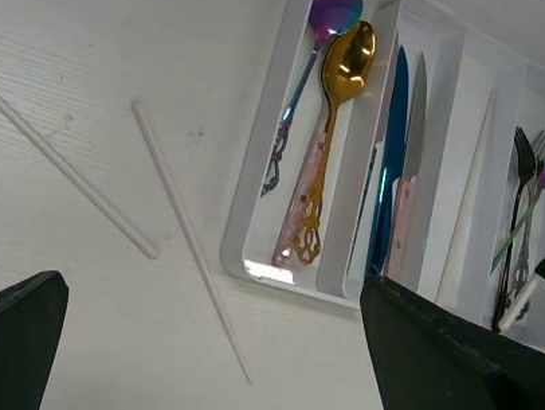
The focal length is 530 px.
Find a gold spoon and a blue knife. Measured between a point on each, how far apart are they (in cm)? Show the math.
Gold spoon: at (348, 62), depth ≈ 41.8 cm
Blue knife: at (395, 132), depth ≈ 46.1 cm
Gap in the image plane ≈ 7.0 cm
Depth gap = 46.1 - 41.8 = 4.3 cm
Distance = √(gap in the image plane² + depth gap²) = √(7.0² + 4.3²) = 8.2 cm
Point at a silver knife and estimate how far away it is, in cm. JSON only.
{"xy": [419, 96], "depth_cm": 47.4}
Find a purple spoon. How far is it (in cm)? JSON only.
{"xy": [338, 4], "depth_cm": 41.9}
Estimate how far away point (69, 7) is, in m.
0.359
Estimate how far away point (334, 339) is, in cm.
44.3
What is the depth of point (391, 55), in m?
0.421
